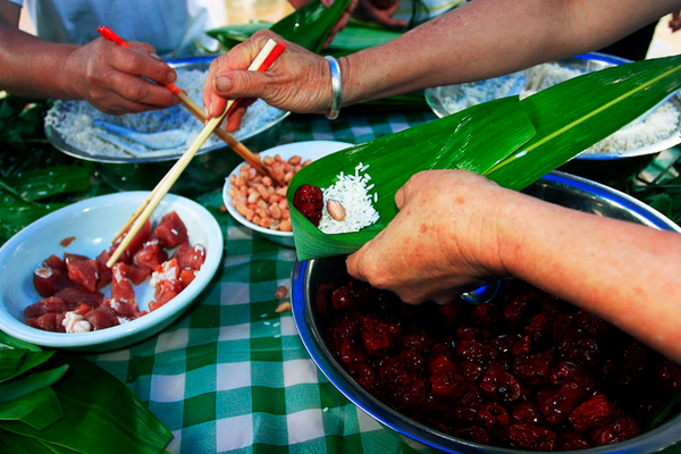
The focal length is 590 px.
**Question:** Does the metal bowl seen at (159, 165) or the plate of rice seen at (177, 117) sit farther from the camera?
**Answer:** the plate of rice

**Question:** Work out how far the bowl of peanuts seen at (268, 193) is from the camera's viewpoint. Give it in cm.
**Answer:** 62.6cm

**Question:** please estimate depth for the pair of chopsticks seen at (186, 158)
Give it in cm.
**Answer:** 55.4cm

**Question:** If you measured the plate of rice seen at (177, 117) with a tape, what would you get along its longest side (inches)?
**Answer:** 11.7in

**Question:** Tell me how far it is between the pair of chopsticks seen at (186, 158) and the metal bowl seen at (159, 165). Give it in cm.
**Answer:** 10.7cm

